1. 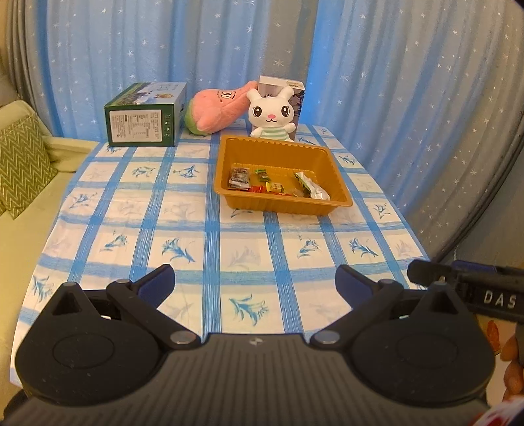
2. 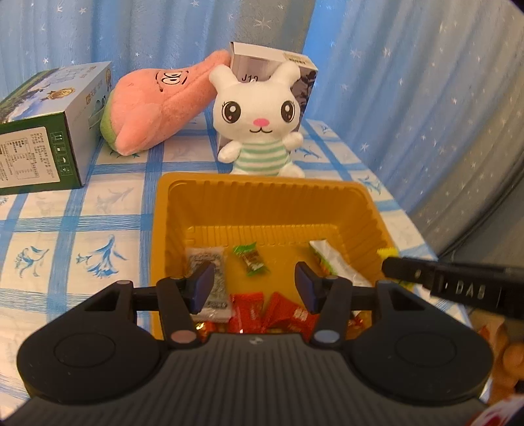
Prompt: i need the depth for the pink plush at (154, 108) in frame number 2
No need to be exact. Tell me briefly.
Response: 32cm or so.

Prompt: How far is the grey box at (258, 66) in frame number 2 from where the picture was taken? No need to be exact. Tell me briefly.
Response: Around 31cm.

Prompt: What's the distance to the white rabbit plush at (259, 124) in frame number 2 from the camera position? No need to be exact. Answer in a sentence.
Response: It's roughly 30cm from the lens.

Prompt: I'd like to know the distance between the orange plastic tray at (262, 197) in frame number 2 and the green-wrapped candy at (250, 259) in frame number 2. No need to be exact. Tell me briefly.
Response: About 8cm, straight-line.

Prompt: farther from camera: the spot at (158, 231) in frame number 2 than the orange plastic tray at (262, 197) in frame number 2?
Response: No

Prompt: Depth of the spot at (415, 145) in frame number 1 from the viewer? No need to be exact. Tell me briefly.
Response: Somewhere near 92cm.

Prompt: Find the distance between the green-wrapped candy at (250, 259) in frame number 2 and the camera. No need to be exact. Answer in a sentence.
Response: I'd estimate 27cm.

